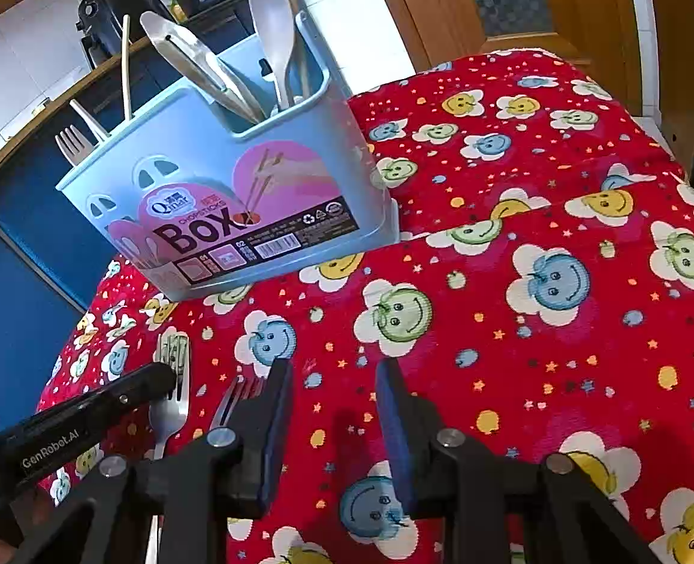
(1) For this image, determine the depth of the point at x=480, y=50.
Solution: Around 105.6 centimetres.
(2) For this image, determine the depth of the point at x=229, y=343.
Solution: Around 20.8 centimetres.
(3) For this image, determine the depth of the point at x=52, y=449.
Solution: Around 10.5 centimetres.
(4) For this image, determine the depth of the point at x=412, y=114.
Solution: Around 31.3 centimetres.
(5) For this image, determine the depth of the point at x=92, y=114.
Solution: Around 53.5 centimetres.
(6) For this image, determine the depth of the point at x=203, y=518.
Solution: Around 5.3 centimetres.
